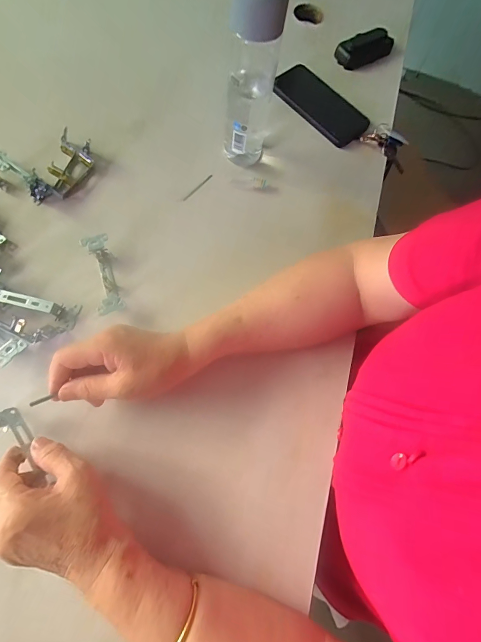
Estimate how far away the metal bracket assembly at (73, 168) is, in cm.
42.9
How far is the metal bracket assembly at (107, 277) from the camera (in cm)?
38.8
